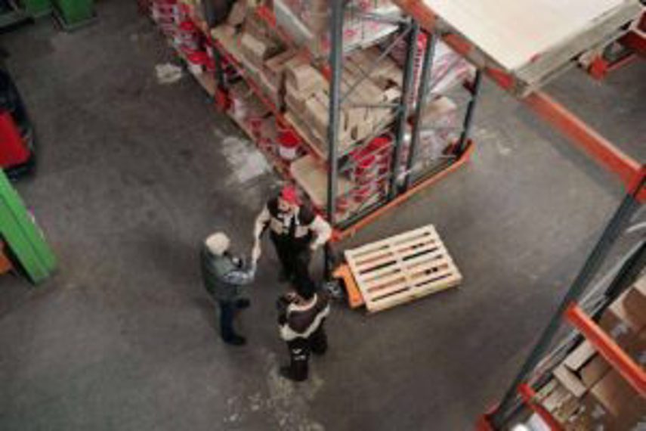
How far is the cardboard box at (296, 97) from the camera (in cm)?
723.8
